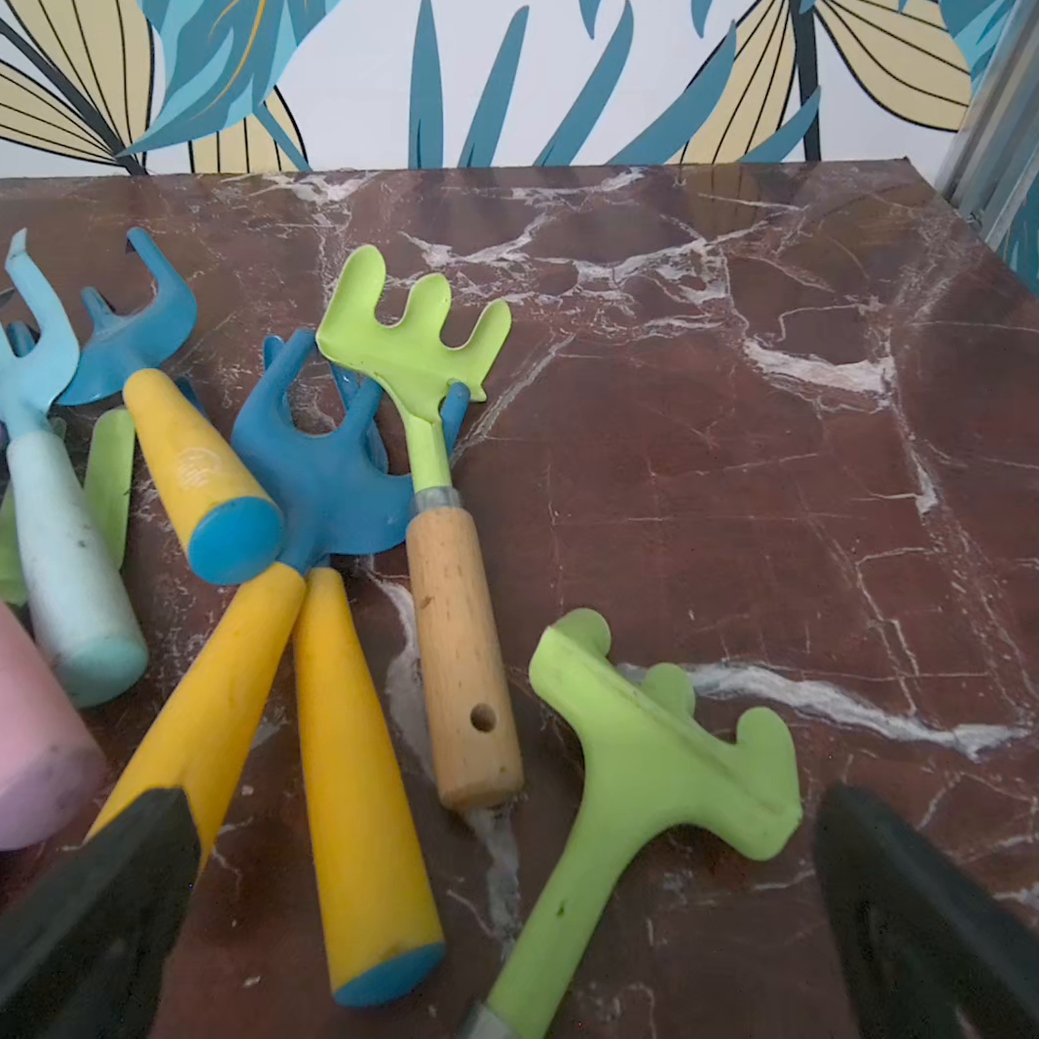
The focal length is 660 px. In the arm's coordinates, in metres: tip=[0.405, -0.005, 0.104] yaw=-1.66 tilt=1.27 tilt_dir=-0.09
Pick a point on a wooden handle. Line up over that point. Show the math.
Wooden handle: pixel (467, 687)
Where the gripper would land: (501, 948)
Error right in the image ≈ -0.010 m
Error up in the image ≈ 0.053 m
Image right, in the arm's axes = (cos(yaw), sin(yaw)) = (cos(-1.66), sin(-1.66)) = (-0.089, -0.996)
Image up, in the arm's axes = (-sin(yaw), cos(yaw)) = (0.996, -0.089)
Move = error right × image right + error up × image up = -0.010 × (-0.089, -0.996) + 0.053 × (0.996, -0.089) = (0.054, 0.005) m
Goal = tip + move = (0.405, -0.005) + (0.054, 0.005) = (0.459, 0.000) m
Length of the move = √(0.054² + 0.005²) = 0.054 m
Lined up before the move (within 0.02 m)? 0.054 ≥ 0.02, so no
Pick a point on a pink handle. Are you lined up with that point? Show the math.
Pink handle: pixel (19, 744)
Where the gripper would land: (501, 948)
Error right in the image ≈ -0.110 m
Error up in the image ≈ 0.028 m
Image right, in the arm's axes = (cos(yaw), sin(yaw)) = (cos(-1.66), sin(-1.66)) = (-0.089, -0.996)
Image up, in the arm's axes = (-sin(yaw), cos(yaw)) = (0.996, -0.089)
Move = error right × image right + error up × image up = -0.110 × (-0.089, -0.996) + 0.028 × (0.996, -0.089) = (0.038, 0.107) m
Goal = tip + move = (0.405, -0.005) + (0.038, 0.107) = (0.443, 0.102) m
Length of the move = √(0.038² + 0.107²) = 0.114 m
Lined up (within 0.02 m)? 0.114 ≥ 0.02, so no
